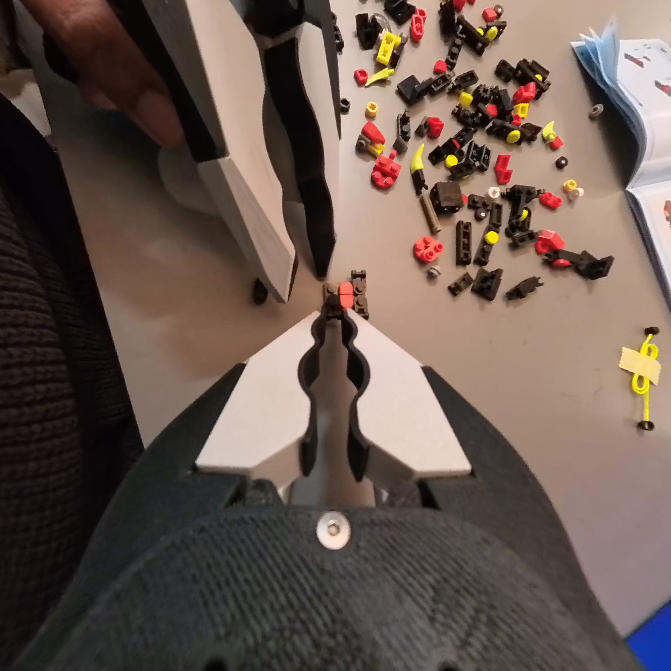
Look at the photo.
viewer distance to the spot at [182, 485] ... 6.0 cm
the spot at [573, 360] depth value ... 19.0 cm
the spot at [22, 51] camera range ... 16.1 cm
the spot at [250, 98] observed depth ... 9.1 cm
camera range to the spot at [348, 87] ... 18.3 cm
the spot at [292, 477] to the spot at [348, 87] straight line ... 22.8 cm
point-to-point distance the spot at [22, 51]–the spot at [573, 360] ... 38.6 cm
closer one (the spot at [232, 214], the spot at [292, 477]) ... the spot at [292, 477]
